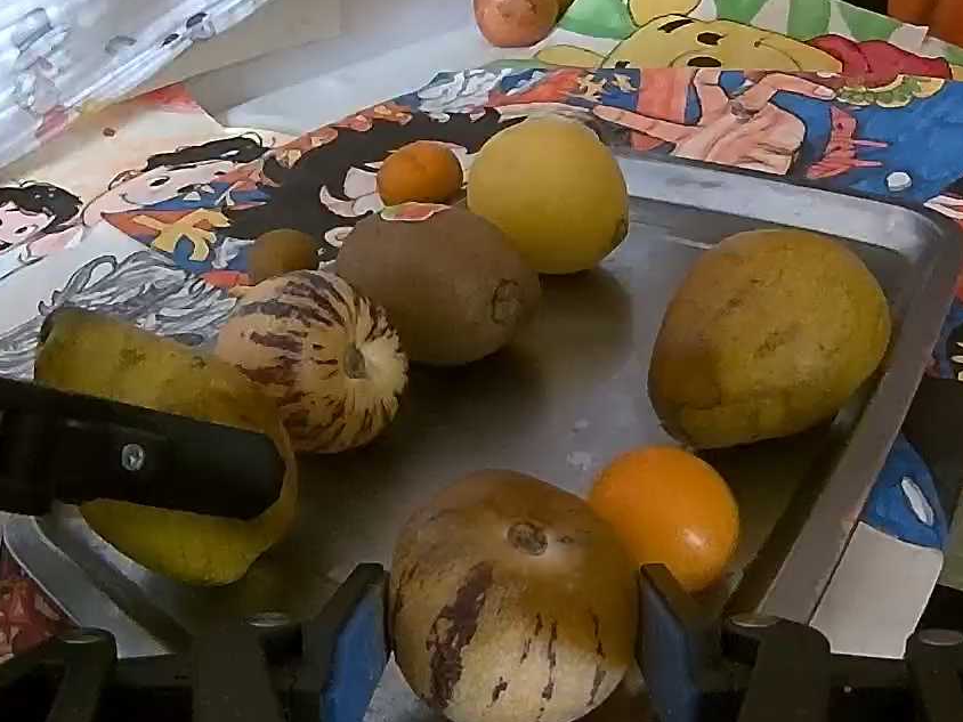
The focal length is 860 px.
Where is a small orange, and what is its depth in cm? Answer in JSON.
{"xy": [669, 513], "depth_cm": 17.0}
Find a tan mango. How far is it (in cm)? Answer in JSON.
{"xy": [771, 354], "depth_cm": 19.7}
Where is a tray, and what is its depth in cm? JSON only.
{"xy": [583, 371], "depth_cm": 26.3}
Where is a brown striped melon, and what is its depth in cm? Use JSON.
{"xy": [515, 605], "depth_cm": 12.4}
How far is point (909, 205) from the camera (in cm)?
31.1
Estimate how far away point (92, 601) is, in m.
0.182
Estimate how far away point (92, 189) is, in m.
0.440
